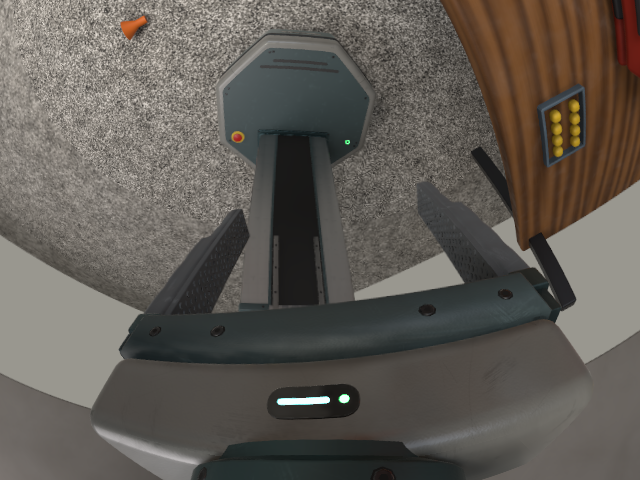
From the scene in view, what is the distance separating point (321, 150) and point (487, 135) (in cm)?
100.9

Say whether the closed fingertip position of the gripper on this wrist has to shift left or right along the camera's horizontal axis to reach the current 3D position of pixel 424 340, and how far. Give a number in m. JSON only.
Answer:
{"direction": "right", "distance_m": 0.017}

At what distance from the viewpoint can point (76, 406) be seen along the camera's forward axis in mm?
1079

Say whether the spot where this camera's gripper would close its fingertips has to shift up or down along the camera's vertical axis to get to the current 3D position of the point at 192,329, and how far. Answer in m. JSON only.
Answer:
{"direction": "down", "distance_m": 0.049}

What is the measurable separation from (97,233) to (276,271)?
1.813m

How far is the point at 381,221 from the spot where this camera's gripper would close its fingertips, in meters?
1.615

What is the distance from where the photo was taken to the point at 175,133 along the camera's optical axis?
1.164 metres

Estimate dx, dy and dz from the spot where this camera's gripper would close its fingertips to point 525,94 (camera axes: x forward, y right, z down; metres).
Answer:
(0.149, 0.345, -0.227)

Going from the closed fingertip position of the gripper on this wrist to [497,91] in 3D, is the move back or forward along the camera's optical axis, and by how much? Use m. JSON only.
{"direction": "forward", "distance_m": 0.151}

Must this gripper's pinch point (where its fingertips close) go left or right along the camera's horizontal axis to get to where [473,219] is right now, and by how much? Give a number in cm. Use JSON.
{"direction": "right", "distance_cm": 7.1}

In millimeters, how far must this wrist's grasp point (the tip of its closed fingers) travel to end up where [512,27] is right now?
405

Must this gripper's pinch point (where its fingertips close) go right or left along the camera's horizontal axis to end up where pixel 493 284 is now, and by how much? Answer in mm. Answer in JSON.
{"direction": "right", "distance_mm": 43}

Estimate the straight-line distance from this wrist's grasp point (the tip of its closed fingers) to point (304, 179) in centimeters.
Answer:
61.8

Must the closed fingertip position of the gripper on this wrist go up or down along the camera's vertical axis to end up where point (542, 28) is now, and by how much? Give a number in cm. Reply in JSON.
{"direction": "up", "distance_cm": 30.6}

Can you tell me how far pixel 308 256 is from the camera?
2.074 ft

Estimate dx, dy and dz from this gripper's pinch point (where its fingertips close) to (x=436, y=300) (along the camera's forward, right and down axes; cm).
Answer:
(-13.5, 2.4, 3.9)

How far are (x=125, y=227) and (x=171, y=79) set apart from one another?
1103 mm

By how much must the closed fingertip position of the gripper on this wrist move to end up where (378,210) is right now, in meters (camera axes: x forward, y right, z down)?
(1.487, 0.345, -0.156)

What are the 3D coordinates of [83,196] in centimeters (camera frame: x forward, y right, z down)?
(134.6, -148.0, -27.2)

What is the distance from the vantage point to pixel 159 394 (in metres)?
0.055
